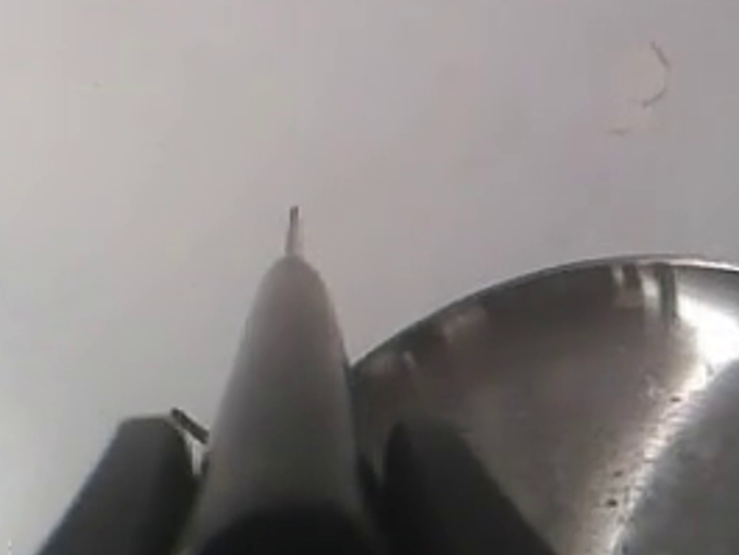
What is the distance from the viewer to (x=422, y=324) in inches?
18.52

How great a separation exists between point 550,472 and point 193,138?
0.283 metres

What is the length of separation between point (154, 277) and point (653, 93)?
8.66 inches

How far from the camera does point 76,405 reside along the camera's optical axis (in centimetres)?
55.6

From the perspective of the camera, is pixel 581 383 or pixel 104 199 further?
pixel 104 199

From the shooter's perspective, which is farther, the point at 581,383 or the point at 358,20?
the point at 358,20

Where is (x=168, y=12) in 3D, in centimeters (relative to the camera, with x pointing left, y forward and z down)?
(10.9, 73.5, -14.4)

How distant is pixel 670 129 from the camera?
50.5cm

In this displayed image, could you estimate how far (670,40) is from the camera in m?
0.535

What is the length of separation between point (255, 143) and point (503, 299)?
0.627ft

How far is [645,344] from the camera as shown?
0.439 metres

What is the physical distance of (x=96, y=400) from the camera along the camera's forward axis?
1.813 feet

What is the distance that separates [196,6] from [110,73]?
59mm

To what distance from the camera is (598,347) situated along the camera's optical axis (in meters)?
0.446

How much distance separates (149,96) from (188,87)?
0.025 meters

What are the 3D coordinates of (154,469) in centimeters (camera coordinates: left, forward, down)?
(1.7, 10.9, 1.5)

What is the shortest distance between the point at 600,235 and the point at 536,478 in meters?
0.099

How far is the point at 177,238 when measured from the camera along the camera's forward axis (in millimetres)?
597

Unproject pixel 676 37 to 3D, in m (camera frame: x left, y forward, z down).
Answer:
(-0.117, 0.535, -0.092)

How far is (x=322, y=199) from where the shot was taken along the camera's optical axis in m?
0.568
